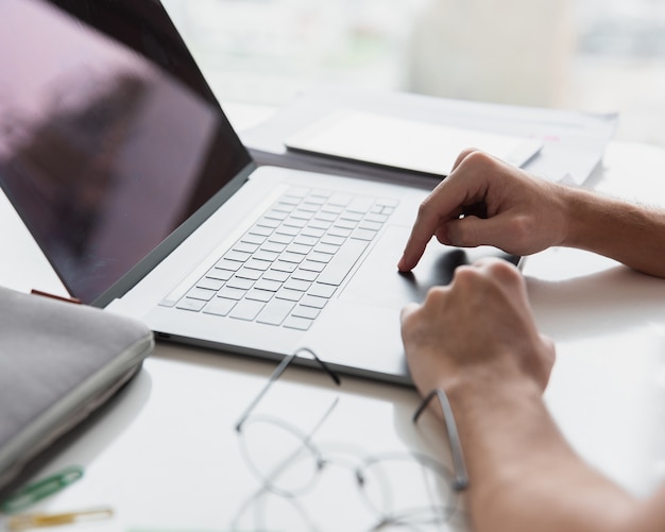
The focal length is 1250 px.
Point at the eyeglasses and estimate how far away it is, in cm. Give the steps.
Location: (370, 474)
Opposite edges: (236, 427), (455, 493)
Apparent span = √((455 - 236)² + (493 - 427)²) = 229 px
Physical span ≈ 14.1 cm
Depth = focal length · physical span / apparent span = 1250 · 14.1 / 229 = 77.0 cm
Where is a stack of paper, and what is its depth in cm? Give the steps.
Location: (412, 127)
Opposite edges: (240, 134), (610, 137)
Apparent span = √((610 - 240)² + (137 - 134)²) = 370 px
Physical span ≈ 37.1 cm
Depth = focal length · physical span / apparent span = 1250 · 37.1 / 370 = 125.3 cm
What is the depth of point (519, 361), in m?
0.820
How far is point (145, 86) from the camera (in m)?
1.064
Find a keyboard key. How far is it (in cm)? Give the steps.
Location: (342, 262)
Opposite edges: (324, 284), (362, 240)
Apparent span = √((362 - 324)² + (284 - 240)²) = 58 px
Physical span ≈ 4.6 cm
Depth = focal length · physical span / apparent span = 1250 · 4.6 / 58 = 99.1 cm
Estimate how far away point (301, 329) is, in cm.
89.5
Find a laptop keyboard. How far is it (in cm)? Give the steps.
Location: (290, 259)
Opposite edges: (186, 310), (394, 200)
Apparent span = √((394 - 186)² + (310 - 200)²) = 235 px
Physical span ≈ 18.7 cm
Depth = focal length · physical span / apparent span = 1250 · 18.7 / 235 = 99.5 cm
